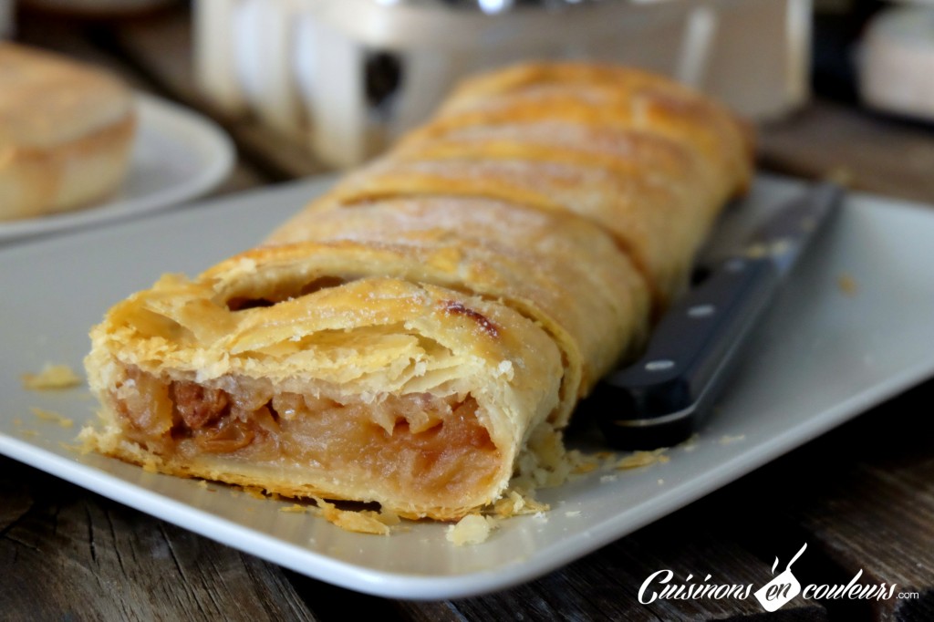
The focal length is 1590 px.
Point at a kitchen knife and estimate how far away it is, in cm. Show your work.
Location: (706, 333)
Edge pixels: (613, 444), (829, 183)
Apparent size = √((829 − 613)² + (444 − 183)²) = 339 px
Real size ≈ 8.7 cm
Depth = focal length × real size ÷ apparent size = 1590 × 8.7 ÷ 339 = 40.8 cm
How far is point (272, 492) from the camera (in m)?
0.37
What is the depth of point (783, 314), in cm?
47.5
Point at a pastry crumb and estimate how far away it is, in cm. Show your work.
Location: (51, 378)
Edge pixels: (23, 381), (78, 376)
Apparent size = √((78 − 23)² + (381 − 376)²) = 55 px
Real size ≈ 1.4 cm
Depth = focal length × real size ÷ apparent size = 1590 × 1.4 ÷ 55 = 40.5 cm
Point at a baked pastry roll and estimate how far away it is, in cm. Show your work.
Location: (420, 308)
Edge pixels: (98, 449), (746, 150)
Apparent size = √((746 − 98)² + (449 − 150)²) = 714 px
Real size ≈ 16.9 cm
Depth = focal length × real size ÷ apparent size = 1590 × 16.9 ÷ 714 = 37.6 cm
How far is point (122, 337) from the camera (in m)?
0.37
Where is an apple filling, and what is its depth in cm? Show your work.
Location: (316, 432)
Edge pixels: (114, 404), (501, 461)
Apparent size = √((501 − 114)² + (461 − 404)²) = 391 px
Real size ≈ 9.1 cm
Depth = focal length × real size ÷ apparent size = 1590 × 9.1 ÷ 391 = 37.0 cm
